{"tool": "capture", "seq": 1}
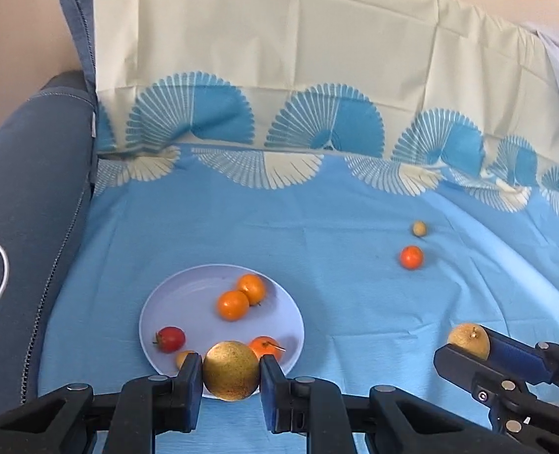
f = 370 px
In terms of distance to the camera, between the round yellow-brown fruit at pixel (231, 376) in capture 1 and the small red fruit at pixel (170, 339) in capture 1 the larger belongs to the small red fruit.
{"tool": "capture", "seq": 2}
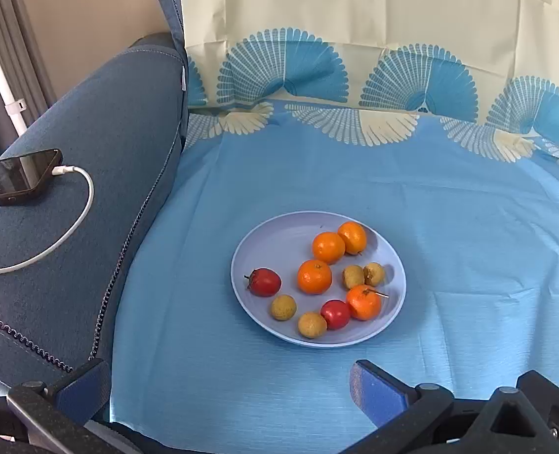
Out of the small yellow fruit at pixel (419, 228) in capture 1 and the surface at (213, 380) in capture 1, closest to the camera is the surface at (213, 380) in capture 1.
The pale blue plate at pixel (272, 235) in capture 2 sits 44.1 centimeters from the camera.
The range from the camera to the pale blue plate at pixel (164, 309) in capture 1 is 41.8 centimeters.
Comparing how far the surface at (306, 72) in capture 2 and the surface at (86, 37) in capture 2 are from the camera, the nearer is the surface at (306, 72) in capture 2.
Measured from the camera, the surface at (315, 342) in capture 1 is 42.7 centimeters away.
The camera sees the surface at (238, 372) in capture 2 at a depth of 31.9 centimeters.
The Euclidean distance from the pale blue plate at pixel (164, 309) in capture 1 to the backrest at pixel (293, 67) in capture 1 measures 50.8 centimeters.
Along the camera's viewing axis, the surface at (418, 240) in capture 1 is 60.9 centimeters out.
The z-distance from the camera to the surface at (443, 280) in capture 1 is 54.2 centimeters.
